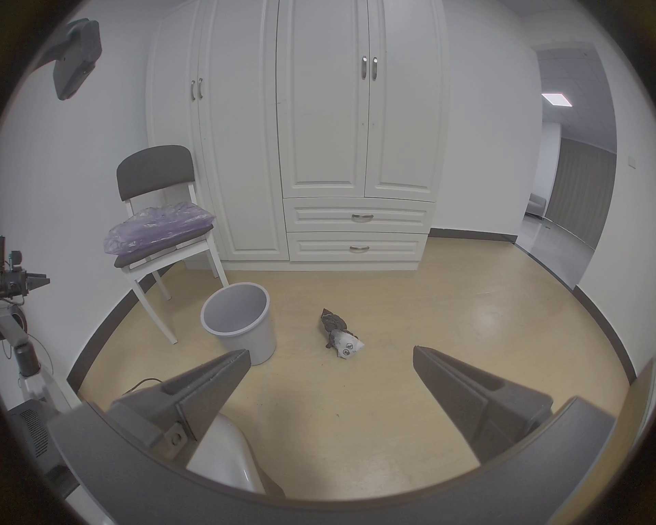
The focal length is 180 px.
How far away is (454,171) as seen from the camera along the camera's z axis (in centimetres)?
120.0

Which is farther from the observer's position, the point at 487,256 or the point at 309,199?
the point at 487,256

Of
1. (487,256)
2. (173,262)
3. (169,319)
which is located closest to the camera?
(173,262)

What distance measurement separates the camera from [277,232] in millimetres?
929

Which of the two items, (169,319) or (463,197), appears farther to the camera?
(463,197)

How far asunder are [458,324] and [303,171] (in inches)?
40.29

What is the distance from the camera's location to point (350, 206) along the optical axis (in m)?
0.85

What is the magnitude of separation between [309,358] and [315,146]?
0.87 meters

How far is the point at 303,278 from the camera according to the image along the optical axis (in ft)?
3.35

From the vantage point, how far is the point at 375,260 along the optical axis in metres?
1.02

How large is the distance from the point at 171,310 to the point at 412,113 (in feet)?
5.09

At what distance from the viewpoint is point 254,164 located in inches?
28.86

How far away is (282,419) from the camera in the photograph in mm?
415

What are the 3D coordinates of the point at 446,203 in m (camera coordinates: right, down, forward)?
(1.051, -0.526, 1.353)

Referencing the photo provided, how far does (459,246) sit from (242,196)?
1757 millimetres

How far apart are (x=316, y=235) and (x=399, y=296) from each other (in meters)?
0.55

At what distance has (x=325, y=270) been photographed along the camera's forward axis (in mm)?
1072

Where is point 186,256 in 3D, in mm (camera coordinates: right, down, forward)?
(-523, -24, 545)

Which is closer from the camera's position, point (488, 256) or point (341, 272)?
point (341, 272)

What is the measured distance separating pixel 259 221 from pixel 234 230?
0.17 m

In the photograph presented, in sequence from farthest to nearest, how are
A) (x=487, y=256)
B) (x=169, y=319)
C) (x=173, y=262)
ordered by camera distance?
(x=487, y=256) → (x=169, y=319) → (x=173, y=262)

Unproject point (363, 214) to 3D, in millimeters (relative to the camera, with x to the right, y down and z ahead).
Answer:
(178, -241, 870)

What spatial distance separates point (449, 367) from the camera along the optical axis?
0.06 metres
